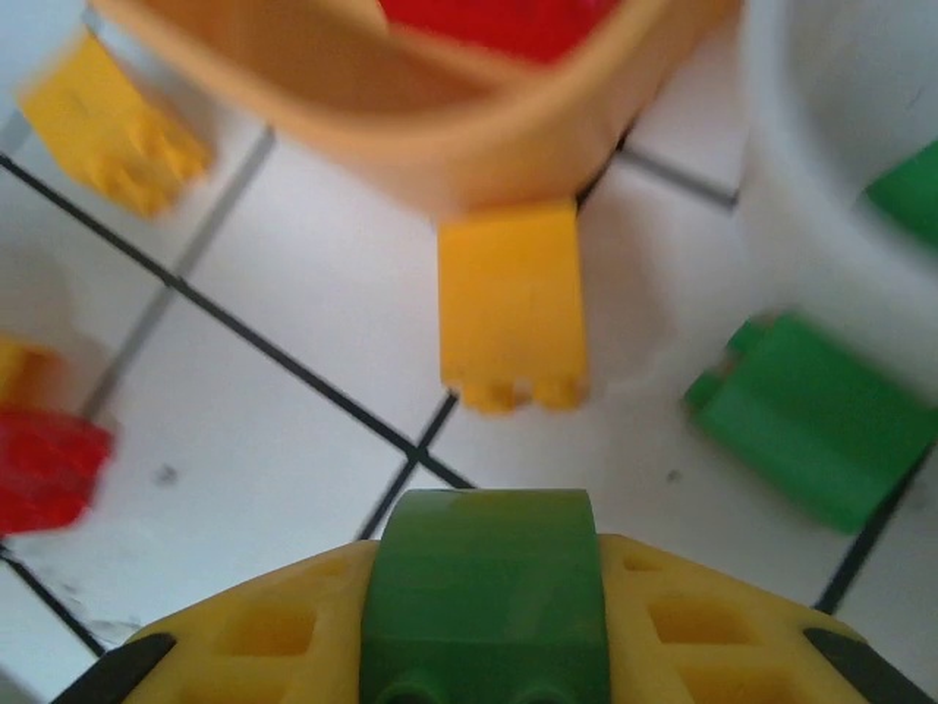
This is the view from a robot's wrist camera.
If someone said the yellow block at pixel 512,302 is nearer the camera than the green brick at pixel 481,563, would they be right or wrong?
wrong
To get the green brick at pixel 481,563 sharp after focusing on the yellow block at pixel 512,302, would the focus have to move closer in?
yes
